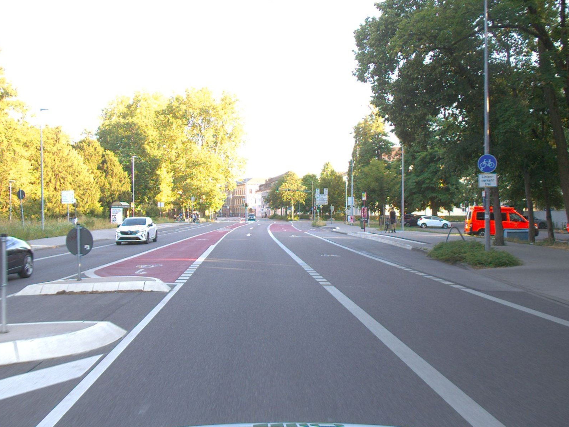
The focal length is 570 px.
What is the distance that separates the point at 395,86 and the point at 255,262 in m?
11.2

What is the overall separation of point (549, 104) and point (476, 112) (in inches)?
199

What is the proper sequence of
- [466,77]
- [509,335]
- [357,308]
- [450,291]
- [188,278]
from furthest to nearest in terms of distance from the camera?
[466,77], [188,278], [450,291], [357,308], [509,335]

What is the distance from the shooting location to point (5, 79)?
2379 inches

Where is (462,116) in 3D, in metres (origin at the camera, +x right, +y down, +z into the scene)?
(9.71, -5.07, 31.66)

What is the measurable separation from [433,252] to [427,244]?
508 cm

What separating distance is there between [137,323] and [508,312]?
5952 millimetres

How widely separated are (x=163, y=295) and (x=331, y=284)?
4.01m

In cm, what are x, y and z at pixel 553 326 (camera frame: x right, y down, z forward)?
(389, 155, 844)

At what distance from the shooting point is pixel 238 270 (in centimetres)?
1602

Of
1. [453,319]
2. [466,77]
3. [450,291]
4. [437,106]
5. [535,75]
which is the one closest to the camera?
[453,319]

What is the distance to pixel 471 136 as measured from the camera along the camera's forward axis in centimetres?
2547

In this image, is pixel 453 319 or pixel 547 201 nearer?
pixel 453 319

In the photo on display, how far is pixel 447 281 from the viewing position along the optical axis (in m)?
14.1

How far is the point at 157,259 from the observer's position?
2038cm

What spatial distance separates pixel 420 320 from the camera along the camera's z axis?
342 inches

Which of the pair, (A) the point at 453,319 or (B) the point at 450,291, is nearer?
(A) the point at 453,319

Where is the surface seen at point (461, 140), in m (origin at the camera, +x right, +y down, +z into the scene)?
(7.74, -3.04, 25.28)

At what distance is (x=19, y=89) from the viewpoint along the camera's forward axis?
2390 inches

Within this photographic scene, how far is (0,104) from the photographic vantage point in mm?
61708

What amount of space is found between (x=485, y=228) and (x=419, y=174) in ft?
112

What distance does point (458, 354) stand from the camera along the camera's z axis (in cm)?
660

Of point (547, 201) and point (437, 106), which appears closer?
point (437, 106)
